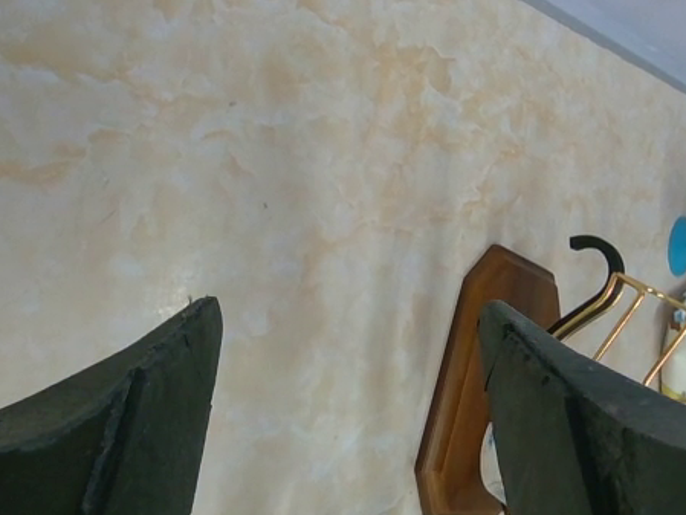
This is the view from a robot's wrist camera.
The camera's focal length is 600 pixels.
The distance between the lens and point (540,188) is 0.52m.
distance from point (685,234) to point (219,503) is roughly 0.66m
Of the two, point (219,503) and point (685,234), the farther is point (685,234).
Of the two, point (503,259) and point (112,410), the one nearest the camera is point (112,410).
